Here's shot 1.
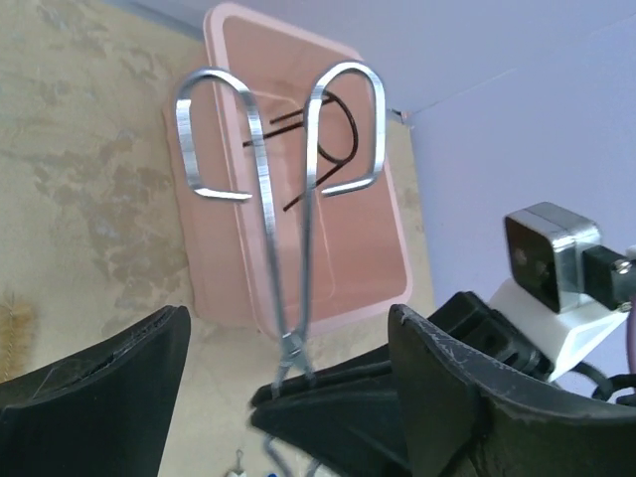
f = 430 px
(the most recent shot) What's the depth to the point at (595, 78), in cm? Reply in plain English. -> The distance between the camera and the point at (595, 78) comes out to 64 cm.
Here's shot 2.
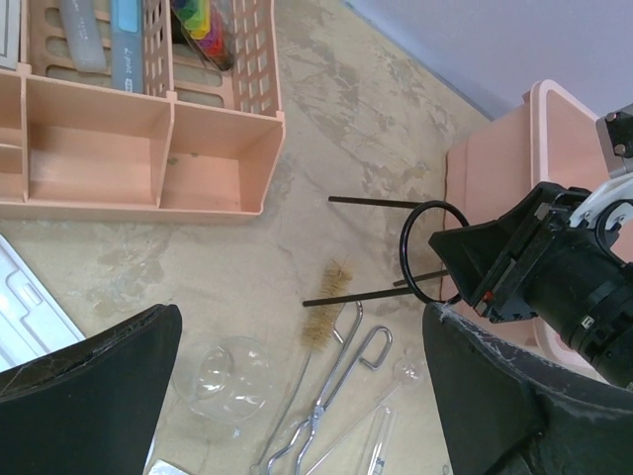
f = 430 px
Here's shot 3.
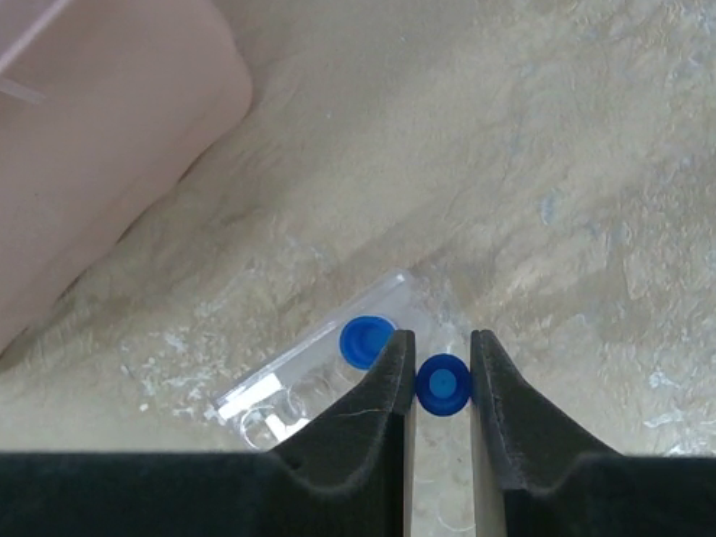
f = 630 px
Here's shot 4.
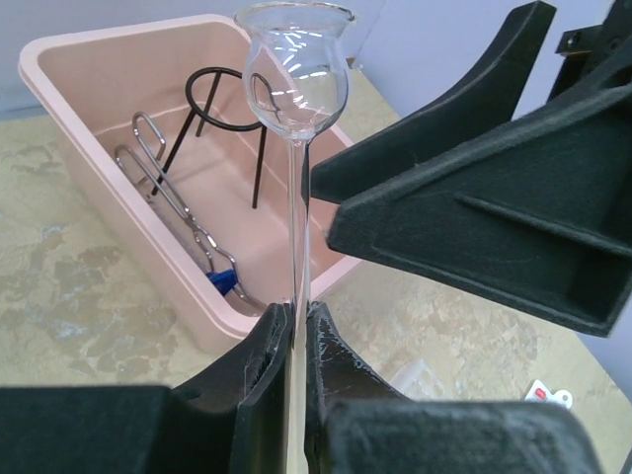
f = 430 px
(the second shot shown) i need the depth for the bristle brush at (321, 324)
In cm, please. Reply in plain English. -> The depth at the bristle brush at (321, 324) is 41 cm.
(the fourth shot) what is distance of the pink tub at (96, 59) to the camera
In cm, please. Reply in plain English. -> Seen from the camera, the pink tub at (96, 59) lies at a depth of 36 cm.
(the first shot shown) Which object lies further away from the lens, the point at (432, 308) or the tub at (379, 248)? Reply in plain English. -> When the point at (432, 308) and the tub at (379, 248) are compared by camera distance, the farther is the point at (432, 308).
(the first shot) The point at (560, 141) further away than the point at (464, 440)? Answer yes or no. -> Yes
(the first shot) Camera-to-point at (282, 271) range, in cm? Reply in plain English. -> The point at (282, 271) is at a depth of 53 cm.
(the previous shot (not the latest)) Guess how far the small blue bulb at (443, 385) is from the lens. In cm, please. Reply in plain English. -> The distance between the camera and the small blue bulb at (443, 385) comes out to 14 cm.
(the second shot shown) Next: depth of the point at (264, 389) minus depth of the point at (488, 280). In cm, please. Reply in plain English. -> With the point at (488, 280) set to zero depth, the point at (264, 389) sits at 8 cm.
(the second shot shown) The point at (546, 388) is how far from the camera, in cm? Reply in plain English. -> Relative to the camera, the point at (546, 388) sits at a depth of 7 cm.
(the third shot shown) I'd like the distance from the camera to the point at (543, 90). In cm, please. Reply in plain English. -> The image puts the point at (543, 90) at a depth of 23 cm.
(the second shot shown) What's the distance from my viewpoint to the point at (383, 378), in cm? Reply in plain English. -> By my estimate, the point at (383, 378) is 44 cm from the camera.
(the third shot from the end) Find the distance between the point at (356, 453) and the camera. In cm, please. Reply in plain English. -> The depth of the point at (356, 453) is 40 cm.
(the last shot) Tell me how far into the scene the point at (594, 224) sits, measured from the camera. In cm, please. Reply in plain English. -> The point at (594, 224) has a depth from the camera of 12 cm.
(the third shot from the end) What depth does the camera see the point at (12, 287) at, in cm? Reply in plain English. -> Looking through the camera, the point at (12, 287) is about 27 cm away.
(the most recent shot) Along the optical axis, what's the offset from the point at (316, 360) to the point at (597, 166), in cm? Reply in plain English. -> Taking the point at (316, 360) as the reference, the point at (597, 166) is farther away by 2 cm.
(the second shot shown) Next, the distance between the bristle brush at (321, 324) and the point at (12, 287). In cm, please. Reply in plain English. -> As the crow flies, the bristle brush at (321, 324) to the point at (12, 287) is 25 cm.
